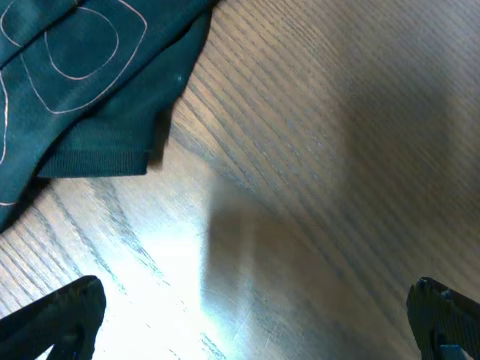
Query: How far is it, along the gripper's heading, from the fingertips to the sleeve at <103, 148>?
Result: About 0.077 m
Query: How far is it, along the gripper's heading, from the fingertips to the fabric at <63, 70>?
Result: About 0.092 m
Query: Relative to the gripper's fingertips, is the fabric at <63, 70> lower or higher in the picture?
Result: Higher
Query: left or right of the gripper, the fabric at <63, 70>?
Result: Left
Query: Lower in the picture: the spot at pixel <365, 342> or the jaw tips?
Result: The spot at pixel <365, 342>
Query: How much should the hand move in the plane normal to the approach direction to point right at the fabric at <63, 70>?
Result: Left by 0.094 m, then up by 0.051 m
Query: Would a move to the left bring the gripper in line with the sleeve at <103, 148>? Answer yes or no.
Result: Yes
